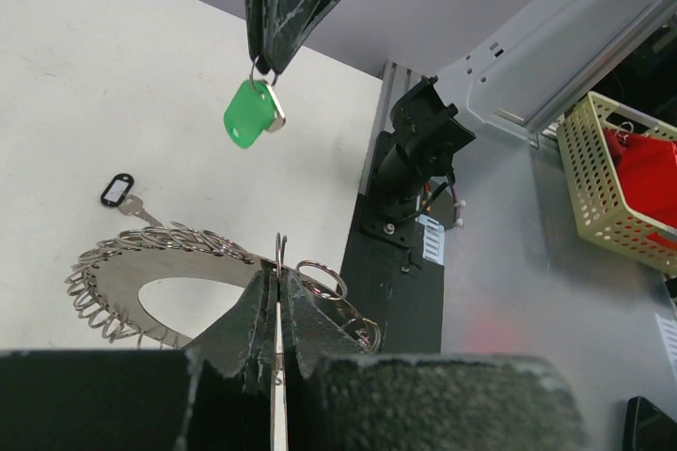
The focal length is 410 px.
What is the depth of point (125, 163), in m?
0.453
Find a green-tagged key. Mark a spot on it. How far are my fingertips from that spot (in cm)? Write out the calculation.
Where the fingertips would meet: pixel (279, 280), depth ~ 14.9 cm
Green-tagged key: pixel (254, 115), depth ~ 18.3 cm
Ahead = object depth - fingertip depth = 18.3 - 14.9 = 3.4 cm
Right of the fingertips ~ -1.1 cm
Down from the fingertips ~ -7.0 cm
Total distance = sqrt(ahead**2 + right**2 + down**2) = sqrt(3.4**2 + (-1.1)**2 + (-7.0)**2) = 7.9 cm
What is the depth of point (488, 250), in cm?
55.2
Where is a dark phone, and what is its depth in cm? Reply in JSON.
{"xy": [651, 427], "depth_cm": 44.6}
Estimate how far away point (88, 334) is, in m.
0.341
